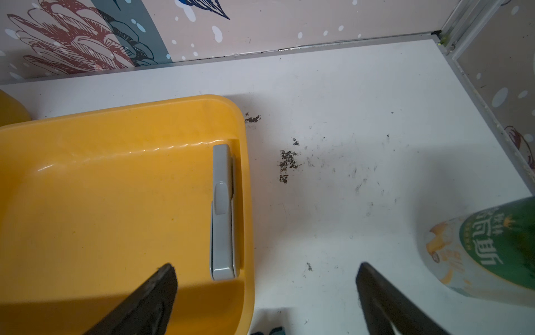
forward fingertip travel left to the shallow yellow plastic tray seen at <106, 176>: 17.3 centimetres
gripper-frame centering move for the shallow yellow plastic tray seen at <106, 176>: left: 23.5 centimetres, then down: 4.7 centimetres
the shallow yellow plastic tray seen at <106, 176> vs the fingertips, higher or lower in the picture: higher
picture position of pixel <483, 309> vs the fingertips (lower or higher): lower
